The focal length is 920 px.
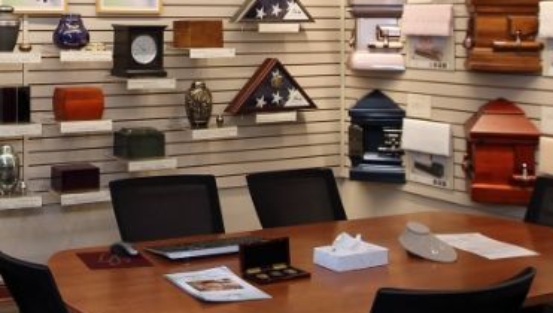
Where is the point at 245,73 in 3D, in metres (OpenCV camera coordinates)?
(-0.22, -0.58, 6.41)

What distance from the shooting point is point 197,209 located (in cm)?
423

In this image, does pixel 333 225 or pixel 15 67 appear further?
pixel 15 67

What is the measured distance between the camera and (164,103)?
240 inches

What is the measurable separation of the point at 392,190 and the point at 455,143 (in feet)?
2.33

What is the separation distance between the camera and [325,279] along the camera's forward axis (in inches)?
129

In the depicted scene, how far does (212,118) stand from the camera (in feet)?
20.6

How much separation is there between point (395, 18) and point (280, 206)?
2.15 metres

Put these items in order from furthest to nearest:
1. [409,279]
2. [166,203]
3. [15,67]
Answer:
[15,67]
[166,203]
[409,279]

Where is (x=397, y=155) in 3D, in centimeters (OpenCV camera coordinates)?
(81, -1, 624)

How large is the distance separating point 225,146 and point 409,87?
132cm

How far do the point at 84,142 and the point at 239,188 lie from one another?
1.18 m

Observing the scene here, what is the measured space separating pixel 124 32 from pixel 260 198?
171cm

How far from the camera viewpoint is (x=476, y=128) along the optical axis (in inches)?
211

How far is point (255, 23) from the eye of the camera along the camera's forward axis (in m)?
6.31

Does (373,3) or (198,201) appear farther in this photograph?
(373,3)

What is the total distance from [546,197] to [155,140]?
249 cm

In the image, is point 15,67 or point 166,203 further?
point 15,67

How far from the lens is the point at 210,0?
623cm

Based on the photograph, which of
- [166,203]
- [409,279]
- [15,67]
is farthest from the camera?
[15,67]

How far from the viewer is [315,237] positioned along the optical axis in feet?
13.0

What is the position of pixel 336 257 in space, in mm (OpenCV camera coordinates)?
(219, 371, 3406)

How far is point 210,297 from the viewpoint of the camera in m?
2.97
